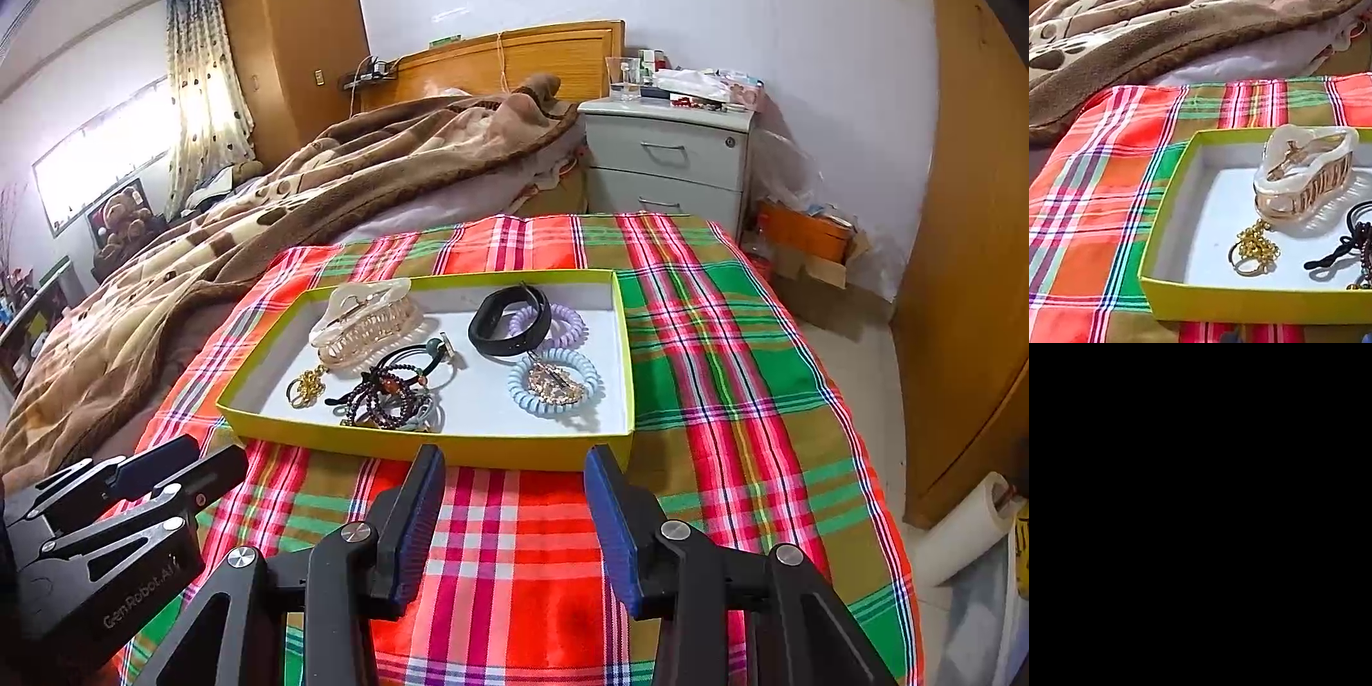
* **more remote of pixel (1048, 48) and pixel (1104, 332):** pixel (1048, 48)
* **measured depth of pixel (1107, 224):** 28 centimeters
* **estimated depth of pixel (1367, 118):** 34 centimeters
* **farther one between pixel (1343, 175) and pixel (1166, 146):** pixel (1166, 146)
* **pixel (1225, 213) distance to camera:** 27 centimeters
